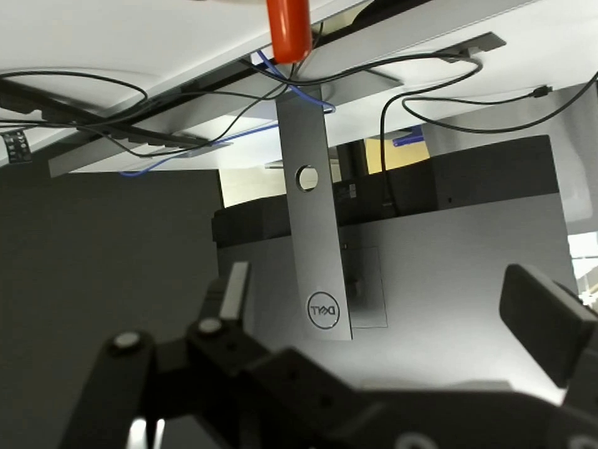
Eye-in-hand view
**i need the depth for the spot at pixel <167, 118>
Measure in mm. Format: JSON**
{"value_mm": 777}

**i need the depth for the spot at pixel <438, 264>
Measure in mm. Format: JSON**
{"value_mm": 661}

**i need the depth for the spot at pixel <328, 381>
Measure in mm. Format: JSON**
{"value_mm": 89}

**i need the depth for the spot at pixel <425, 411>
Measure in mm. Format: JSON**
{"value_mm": 90}

